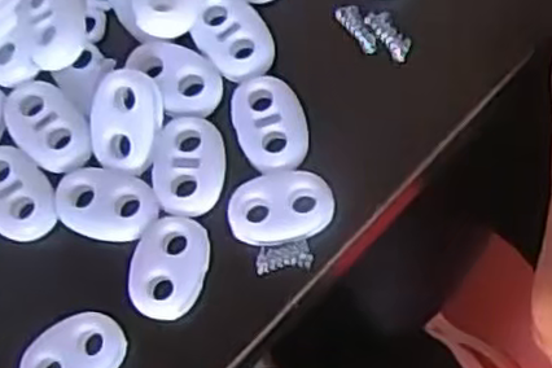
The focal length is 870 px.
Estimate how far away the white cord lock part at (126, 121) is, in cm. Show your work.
Opposite edges: (126, 68), (126, 171)
Real size ~ 2.3 cm
Size in the image = 171 - 68 = 103 px
Depth = focal length * real size / size in the image = 870 * 2.3 / 103 = 19.4 cm
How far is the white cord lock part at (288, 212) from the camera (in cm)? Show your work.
Opposite edges: (227, 218), (333, 196)
Real size ~ 2.3 cm
Size in the image = sqrt((333 - 227)**2 + (218 - 196)**2) = 108 px
Depth = focal length * real size / size in the image = 870 * 2.3 / 108 = 18.5 cm
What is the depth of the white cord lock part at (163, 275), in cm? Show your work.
Opposite edges: (169, 215), (169, 321)
Real size ~ 2.2 cm
Size in the image = 321 - 215 = 106 px
Depth = focal length * real size / size in the image = 870 * 2.2 / 106 = 18.1 cm
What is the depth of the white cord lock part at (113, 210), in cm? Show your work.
Opposite edges: (55, 206), (158, 206)
Real size ~ 2.3 cm
Size in the image = 158 - 55 = 103 px
Depth = focal length * real size / size in the image = 870 * 2.3 / 103 = 19.4 cm
